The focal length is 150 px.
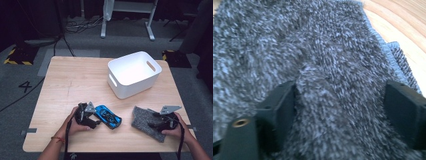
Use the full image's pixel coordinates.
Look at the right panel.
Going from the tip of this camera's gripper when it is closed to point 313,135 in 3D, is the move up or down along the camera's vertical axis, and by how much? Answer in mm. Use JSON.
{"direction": "down", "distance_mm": 24}

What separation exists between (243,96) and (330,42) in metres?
0.072

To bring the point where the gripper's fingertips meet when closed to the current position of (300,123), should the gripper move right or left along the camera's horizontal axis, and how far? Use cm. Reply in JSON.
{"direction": "left", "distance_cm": 2.6}

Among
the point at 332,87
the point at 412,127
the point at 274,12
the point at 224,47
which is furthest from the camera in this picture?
the point at 274,12

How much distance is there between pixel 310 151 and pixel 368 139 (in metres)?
0.033

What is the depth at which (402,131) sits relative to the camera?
7.4cm

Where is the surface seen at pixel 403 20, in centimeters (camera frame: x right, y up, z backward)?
(8.3, 5.8, -13.6)

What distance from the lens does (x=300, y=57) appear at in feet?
0.353

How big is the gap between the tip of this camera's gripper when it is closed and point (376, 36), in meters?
0.052

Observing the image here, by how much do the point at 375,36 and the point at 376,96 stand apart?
0.167 ft

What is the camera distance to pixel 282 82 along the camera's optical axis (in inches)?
3.83

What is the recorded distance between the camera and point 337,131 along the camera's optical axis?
79 mm

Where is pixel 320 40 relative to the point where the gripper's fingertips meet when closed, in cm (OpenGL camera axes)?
(-1.5, 3.8, -0.4)

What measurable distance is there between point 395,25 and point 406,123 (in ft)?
0.341

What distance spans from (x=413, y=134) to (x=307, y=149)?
54 millimetres

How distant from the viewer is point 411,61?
115 mm

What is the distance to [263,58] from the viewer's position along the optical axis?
108 millimetres

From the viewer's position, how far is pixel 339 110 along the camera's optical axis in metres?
0.086

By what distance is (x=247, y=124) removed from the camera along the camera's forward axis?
0.206 feet

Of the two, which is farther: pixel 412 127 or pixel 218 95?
pixel 218 95

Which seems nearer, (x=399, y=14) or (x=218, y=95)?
(x=218, y=95)

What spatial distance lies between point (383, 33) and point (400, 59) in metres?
0.044

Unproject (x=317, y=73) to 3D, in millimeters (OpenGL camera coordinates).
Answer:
(-1, 4, -98)

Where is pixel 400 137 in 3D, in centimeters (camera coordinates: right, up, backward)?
(4.6, -3.3, -7.9)

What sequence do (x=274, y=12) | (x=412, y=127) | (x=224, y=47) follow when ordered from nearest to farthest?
(x=412, y=127)
(x=224, y=47)
(x=274, y=12)

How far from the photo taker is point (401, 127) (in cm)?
7.4

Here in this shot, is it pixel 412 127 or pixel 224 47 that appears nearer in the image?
pixel 412 127
